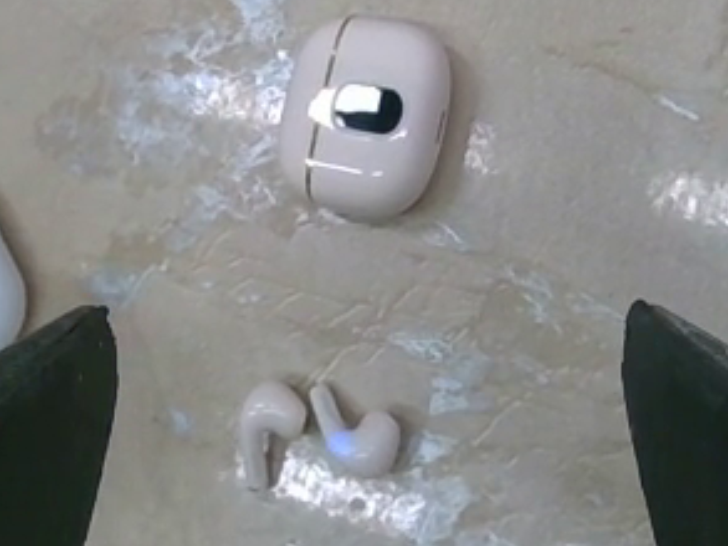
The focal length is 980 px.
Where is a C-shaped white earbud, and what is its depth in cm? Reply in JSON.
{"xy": [274, 410], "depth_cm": 26.6}
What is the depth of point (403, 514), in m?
0.26
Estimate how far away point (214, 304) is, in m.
0.29
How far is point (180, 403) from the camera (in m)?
0.29
